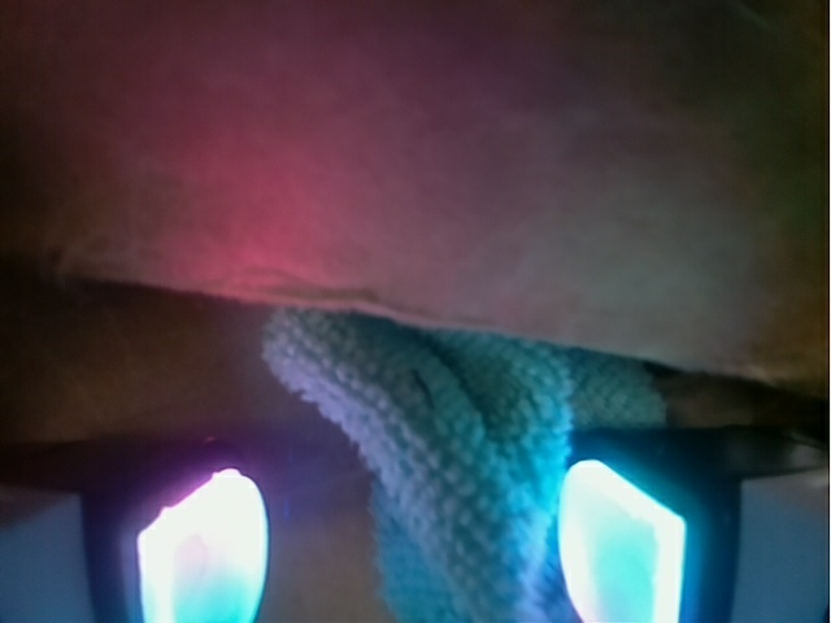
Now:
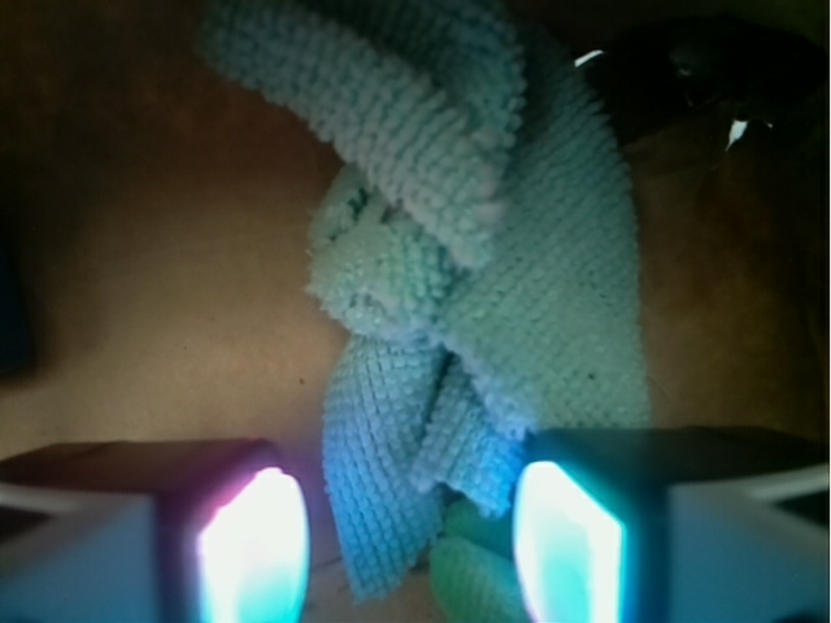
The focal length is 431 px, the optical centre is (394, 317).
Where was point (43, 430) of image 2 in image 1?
out of view
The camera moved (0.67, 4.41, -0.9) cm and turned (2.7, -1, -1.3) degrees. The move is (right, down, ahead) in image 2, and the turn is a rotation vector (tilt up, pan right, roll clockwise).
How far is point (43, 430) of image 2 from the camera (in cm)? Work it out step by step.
Same point in image 1: out of view, so can't triangulate
Depth by eye: about 7.3 cm
